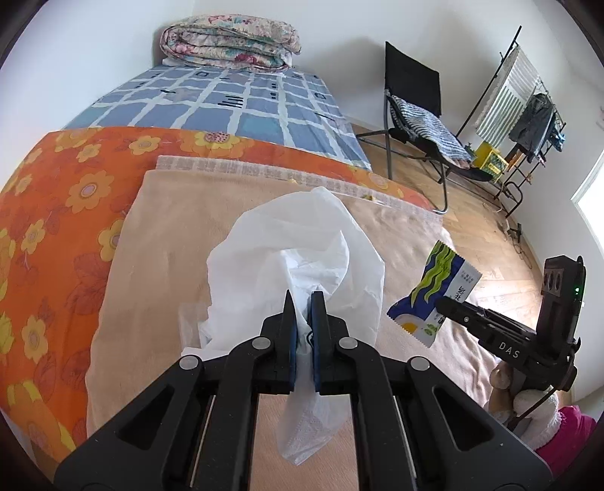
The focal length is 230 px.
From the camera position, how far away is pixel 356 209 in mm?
415

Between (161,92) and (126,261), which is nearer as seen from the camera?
(126,261)

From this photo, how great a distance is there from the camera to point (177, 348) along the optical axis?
0.637ft

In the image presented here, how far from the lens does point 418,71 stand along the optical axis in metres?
1.191

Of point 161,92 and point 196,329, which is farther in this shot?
point 161,92

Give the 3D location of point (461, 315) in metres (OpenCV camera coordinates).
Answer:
(0.149, 0.072, 0.173)

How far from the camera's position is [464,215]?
56.10 inches

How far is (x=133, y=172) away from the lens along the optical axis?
319mm

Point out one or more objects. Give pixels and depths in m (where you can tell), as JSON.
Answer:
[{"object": "tissue", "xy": [302, 257], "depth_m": 0.145}, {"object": "folded quilt", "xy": [230, 41]}, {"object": "black chair", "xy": [413, 79], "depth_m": 1.187}]

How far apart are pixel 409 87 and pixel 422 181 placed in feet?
2.237

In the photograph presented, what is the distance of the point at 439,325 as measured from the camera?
200 mm

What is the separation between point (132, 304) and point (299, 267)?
20.5 cm

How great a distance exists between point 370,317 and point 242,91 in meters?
0.902

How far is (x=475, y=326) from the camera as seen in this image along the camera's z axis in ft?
0.502

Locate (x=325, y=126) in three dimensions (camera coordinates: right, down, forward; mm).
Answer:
(78, -377, 716)

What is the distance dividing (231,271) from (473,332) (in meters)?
0.209

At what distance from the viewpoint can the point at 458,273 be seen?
0.203m

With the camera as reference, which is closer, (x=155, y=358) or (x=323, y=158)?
(x=155, y=358)
